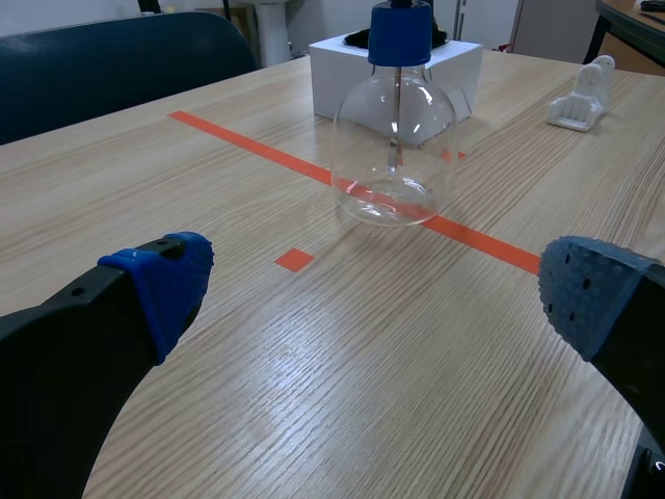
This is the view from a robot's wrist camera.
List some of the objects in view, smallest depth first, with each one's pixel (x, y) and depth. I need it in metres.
clear glass bottle: [395, 149], 0.265 m
orange tape: [294, 260], 0.283 m
orange tape: [512, 255], 0.283 m
white box: [337, 67], 0.443 m
white plastic figurine: [580, 110], 0.445 m
black cloth: [360, 38], 0.447 m
white plastic figurine: [607, 63], 0.451 m
dark chair: [53, 79], 0.533 m

